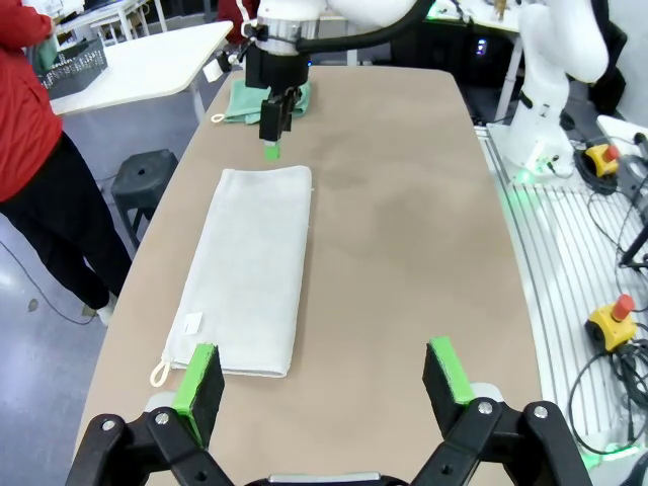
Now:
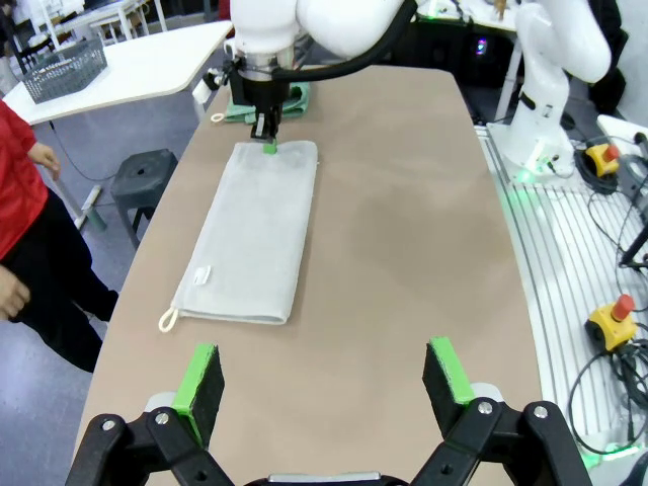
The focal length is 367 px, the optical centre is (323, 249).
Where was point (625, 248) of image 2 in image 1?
[624, 248]
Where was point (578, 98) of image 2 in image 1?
[578, 99]
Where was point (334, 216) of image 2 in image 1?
[335, 216]
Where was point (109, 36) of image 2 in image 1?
[110, 37]
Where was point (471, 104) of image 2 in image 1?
[471, 105]
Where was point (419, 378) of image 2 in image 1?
[419, 378]
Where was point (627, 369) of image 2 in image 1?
[627, 369]
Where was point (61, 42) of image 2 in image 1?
[61, 42]
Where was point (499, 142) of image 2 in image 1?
[499, 142]
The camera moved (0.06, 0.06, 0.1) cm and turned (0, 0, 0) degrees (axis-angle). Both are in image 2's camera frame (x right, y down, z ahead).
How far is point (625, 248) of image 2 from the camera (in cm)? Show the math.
Same point in image 1: (624, 248)
Lens distortion: too large to triangulate
Depth: about 67.2 cm
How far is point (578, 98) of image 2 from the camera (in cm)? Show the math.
Same point in image 1: (578, 99)
Lens distortion: too large to triangulate
Depth: about 255.2 cm
